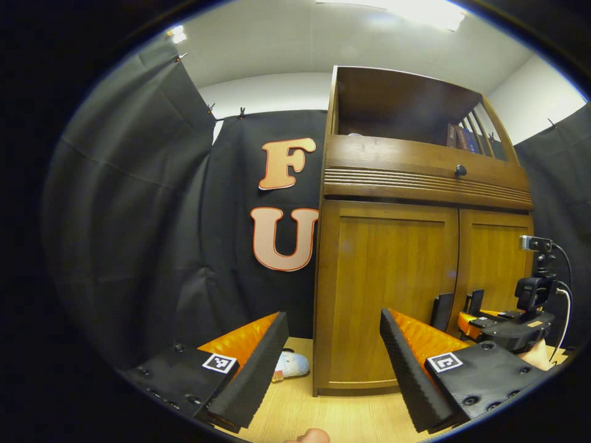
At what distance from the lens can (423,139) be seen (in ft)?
2.247

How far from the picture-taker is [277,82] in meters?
1.231

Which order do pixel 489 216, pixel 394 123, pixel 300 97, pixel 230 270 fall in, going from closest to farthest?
pixel 489 216, pixel 394 123, pixel 230 270, pixel 300 97

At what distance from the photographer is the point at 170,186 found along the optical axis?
734mm

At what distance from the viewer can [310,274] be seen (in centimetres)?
82.5

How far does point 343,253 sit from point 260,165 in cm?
78.9

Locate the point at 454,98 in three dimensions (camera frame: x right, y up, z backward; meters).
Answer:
(0.570, 0.558, -0.418)

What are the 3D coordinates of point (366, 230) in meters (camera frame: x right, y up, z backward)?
(0.122, -0.017, -0.323)

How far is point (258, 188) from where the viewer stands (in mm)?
936

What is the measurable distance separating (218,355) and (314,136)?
3.469 feet

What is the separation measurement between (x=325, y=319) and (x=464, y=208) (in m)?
0.369

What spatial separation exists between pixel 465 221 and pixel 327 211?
0.280 meters

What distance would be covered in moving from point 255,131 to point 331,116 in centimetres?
76.2

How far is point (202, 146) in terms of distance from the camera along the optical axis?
3.075ft

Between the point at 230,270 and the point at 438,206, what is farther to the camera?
the point at 230,270

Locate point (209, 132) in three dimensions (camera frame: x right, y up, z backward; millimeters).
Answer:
(-538, 590, -984)

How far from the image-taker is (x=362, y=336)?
0.299m

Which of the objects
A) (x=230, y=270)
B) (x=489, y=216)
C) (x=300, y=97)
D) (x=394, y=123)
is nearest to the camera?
(x=489, y=216)

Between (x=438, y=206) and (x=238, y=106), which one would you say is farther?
(x=238, y=106)

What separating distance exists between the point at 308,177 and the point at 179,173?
0.620 meters

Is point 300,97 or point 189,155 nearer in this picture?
point 189,155

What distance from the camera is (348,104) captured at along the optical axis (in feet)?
2.175

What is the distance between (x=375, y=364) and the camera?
28.4 cm
